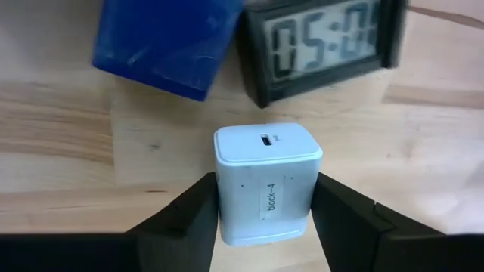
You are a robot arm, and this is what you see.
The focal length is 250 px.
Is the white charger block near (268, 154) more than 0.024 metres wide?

yes

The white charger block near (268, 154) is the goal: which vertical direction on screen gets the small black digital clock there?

down

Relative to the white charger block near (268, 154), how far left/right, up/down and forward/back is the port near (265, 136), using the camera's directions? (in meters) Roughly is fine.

0.00 metres left; 0.01 metres up; 0.01 metres forward

